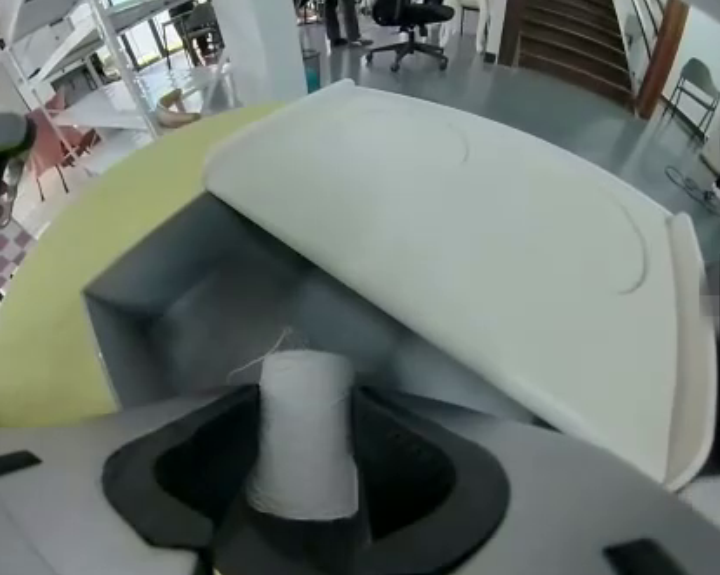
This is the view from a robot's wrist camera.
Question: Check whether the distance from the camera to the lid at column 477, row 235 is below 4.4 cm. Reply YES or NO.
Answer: NO.

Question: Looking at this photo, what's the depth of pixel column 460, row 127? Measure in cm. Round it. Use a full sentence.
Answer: Pixel column 460, row 127 sits 14 cm from the camera.

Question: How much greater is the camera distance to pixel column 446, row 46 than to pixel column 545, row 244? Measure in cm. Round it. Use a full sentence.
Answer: Pixel column 446, row 46 is more remote from the camera than pixel column 545, row 244 by 194 cm.

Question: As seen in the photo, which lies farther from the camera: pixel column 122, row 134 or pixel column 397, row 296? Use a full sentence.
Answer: Measured from the camera, the farther of pixel column 122, row 134 and pixel column 397, row 296 is pixel column 122, row 134.

